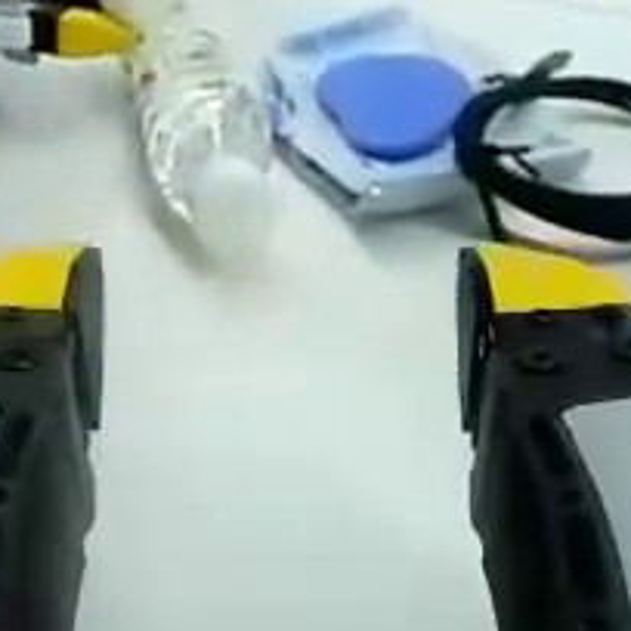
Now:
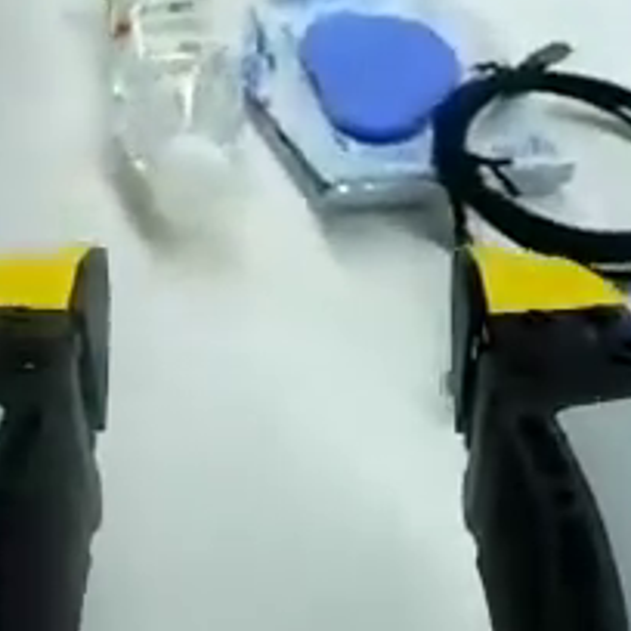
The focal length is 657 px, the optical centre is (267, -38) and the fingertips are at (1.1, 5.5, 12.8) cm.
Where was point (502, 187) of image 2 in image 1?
[525, 172]
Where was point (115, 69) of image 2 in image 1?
[144, 112]
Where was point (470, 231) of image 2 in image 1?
[500, 218]
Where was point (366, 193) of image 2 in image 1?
[397, 196]
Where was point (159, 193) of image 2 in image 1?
[196, 219]
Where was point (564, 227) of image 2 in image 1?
[587, 196]
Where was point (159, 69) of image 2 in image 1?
[186, 106]
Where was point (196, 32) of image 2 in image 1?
[218, 72]
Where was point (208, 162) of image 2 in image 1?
[241, 181]
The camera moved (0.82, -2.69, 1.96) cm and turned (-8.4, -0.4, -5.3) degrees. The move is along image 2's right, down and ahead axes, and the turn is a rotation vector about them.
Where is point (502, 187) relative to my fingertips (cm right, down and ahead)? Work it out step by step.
Match in image 1: (525, 172)
Lens distortion: significant, but it mostly cancels in the depth
Without the rotation = (525, 172) rotated by (8.4, 0.4, 5.3) degrees = (505, 92)
Parallax in y = 92 - 187 = -95 px
Pixels from centre = 92 - (-38) = 130 px
Depth = (focal length * move down - pixels from centre * move ahead) / parallax = (657 * (-2.69) - 130 * 1.96) / (-95) = (-1767.33 - 254.8) / (-95) = -2022.13 / (-95) = 21.3 cm
Right of the camera ~ 8.3 cm
Down from the camera ~ 8.0 cm
Offset = (right, down, depth) - fingertips = (8.3, 8.0, 21.3) - (1.1, 5.5, 12.8) = (7.2, 2.5, 8.5) cm
Between the fingers? no
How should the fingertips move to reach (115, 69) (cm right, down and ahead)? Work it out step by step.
Match in image 1: (144, 112)
Lens distortion: small
Without the rotation = (144, 112) rotated by (8.4, 0.4, 5.3) degrees = (143, 2)
Parallax in y = 2 - 69 = -67 px
Pixels from centre = 2 - (-38) = 40 px
Depth = (focal length * move down - pixels from centre * move ahead) / parallax = (657 * (-2.69) - 40 * 1.96) / (-67) = (-1767.33 - 78.4) / (-67) = -1845.73 / (-67) = 27.5 cm
Right of the camera ~ -6.6 cm
Down from the camera ~ 4.6 cm
Offset = (right, down, depth) - fingertips = (-6.6, 4.6, 27.5) - (1.1, 5.5, 12.8) = (-7.7, -0.9, 14.7) cm
Between the fingers? no
